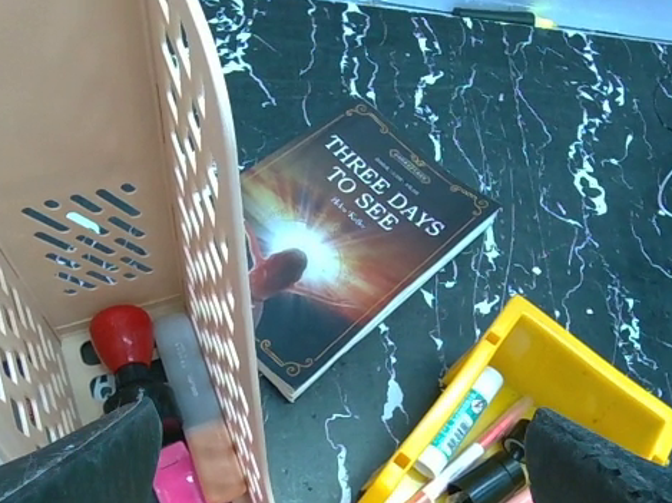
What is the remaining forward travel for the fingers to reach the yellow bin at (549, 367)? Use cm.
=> The yellow bin is 14.6 cm ahead.
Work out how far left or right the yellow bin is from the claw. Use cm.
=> Should be 12.4 cm right.
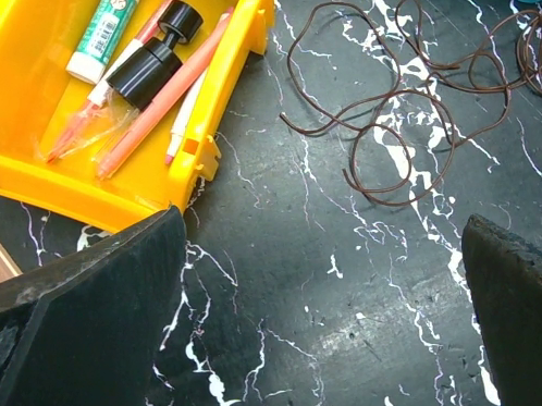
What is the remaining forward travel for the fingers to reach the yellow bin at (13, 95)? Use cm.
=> The yellow bin is 10.8 cm ahead.
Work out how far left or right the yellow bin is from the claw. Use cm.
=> Should be 16.7 cm left.
